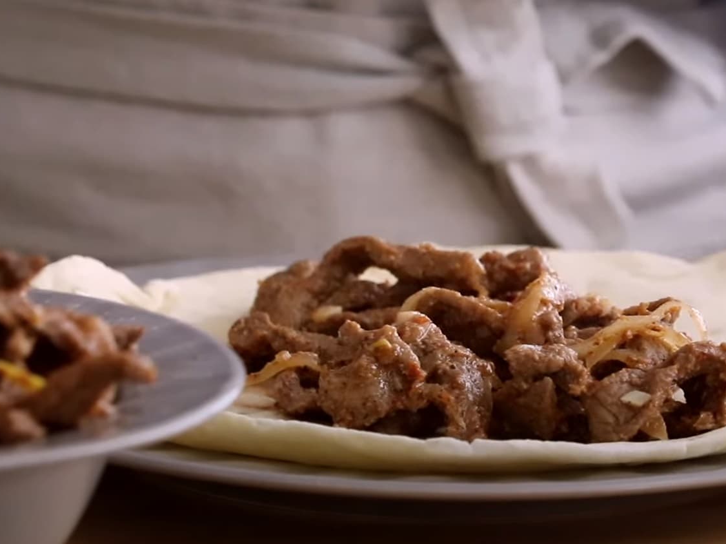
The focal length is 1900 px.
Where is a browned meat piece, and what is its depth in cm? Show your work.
Position in the image: (350, 265)
Edge pixels: (256, 292), (474, 260)
Span in the image = √((474 − 256)² + (292 − 260)²) = 220 px
Actual span ≈ 6.6 cm
Depth = focal length × actual span ÷ span in the image = 1900 × 6.6 ÷ 220 = 57.0 cm
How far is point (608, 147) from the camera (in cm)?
79.6
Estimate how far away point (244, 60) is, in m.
0.73
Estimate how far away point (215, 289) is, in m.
0.65
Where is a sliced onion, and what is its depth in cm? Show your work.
Position in the image: (284, 365)
Edge pixels: (247, 379), (316, 354)
Span in the image = √((316 − 247)² + (379 − 354)²) = 73 px
Actual span ≈ 2.0 cm
Depth = focal length × actual span ÷ span in the image = 1900 × 2.0 ÷ 73 = 52.1 cm
